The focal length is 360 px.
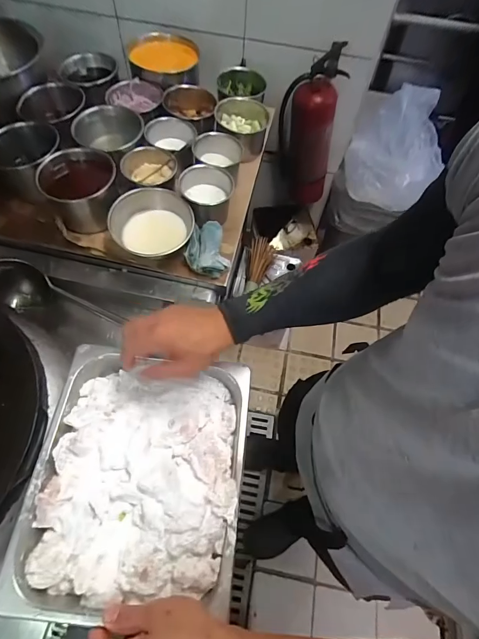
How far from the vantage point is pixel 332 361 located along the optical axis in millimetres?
1522

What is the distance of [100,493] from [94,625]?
13.1 centimetres

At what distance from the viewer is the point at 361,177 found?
1.188 meters

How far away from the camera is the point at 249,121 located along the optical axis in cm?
91.1

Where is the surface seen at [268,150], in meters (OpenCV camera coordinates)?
(0.102, -0.585, 1.233)

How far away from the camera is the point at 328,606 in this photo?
114.1 cm

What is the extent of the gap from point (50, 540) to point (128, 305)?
47.2cm

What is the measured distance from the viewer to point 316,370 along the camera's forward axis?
1.515 m

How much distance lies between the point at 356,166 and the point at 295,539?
4.167 feet

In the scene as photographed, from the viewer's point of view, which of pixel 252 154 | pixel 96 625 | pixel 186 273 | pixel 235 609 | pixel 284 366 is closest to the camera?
pixel 96 625

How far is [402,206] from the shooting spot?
119.3 centimetres

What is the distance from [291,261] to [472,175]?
109.0cm

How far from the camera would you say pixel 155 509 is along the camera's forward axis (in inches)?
17.01

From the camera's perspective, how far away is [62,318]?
763 mm

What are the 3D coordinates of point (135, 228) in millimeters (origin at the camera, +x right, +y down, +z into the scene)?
(-211, -185, 721)

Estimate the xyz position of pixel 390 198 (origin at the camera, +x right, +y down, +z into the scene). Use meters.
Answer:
(0.503, -0.402, 1.185)

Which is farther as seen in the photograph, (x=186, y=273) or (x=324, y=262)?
(x=186, y=273)

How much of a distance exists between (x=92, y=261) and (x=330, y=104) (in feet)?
2.698

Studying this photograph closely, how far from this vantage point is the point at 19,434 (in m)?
0.539

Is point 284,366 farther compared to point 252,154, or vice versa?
point 284,366

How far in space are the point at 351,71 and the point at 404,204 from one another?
0.436 m

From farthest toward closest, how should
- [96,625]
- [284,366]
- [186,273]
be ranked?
[284,366] > [186,273] > [96,625]

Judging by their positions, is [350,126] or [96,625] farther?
[350,126]
